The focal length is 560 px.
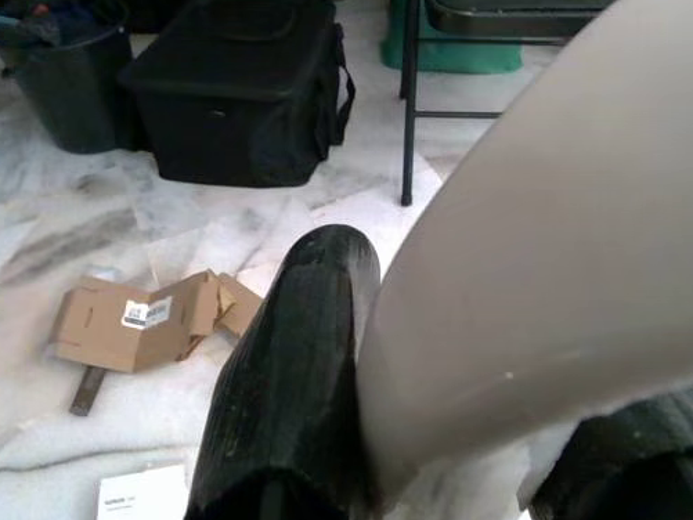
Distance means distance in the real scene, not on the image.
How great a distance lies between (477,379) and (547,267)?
0.053 feet

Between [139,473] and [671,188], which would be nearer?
[671,188]

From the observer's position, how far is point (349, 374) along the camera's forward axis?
3.02 inches

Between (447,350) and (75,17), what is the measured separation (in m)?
1.300

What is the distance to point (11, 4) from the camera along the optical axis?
1155 millimetres

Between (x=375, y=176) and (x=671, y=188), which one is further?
(x=375, y=176)

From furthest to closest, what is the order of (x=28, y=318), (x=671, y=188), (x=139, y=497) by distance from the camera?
1. (x=28, y=318)
2. (x=139, y=497)
3. (x=671, y=188)

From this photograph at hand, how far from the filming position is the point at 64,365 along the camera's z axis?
0.898 metres

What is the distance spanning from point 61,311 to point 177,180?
0.398 metres

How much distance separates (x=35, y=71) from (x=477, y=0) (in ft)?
2.818

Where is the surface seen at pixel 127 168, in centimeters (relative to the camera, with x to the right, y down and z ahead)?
(-47.6, -20.1, 122.7)

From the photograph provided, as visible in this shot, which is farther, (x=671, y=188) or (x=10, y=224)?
(x=10, y=224)

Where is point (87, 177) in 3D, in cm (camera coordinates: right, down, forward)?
(-55.4, -17.7, 120.8)

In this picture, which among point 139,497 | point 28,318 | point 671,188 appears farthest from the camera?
point 28,318

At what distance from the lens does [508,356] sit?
0.211 feet

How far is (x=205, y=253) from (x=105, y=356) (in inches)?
10.26

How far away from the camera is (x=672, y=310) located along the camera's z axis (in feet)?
0.178

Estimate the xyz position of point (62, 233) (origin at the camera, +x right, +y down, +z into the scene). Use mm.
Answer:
(-549, -53, 1094)

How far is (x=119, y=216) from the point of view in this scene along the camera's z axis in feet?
3.688

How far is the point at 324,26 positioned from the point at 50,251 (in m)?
0.699

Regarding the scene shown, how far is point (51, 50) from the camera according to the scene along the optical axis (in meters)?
1.076

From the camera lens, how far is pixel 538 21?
0.863m

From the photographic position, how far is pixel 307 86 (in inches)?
40.82
